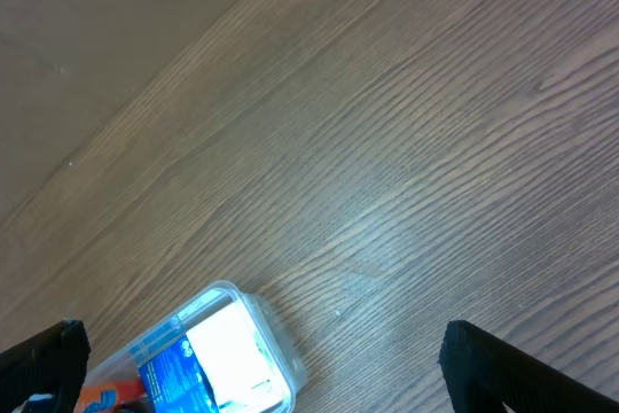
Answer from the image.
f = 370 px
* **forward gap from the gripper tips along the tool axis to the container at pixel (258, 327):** 22.9 centimetres
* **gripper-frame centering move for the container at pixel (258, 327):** 0.2 centimetres to the left and 20.7 centimetres down
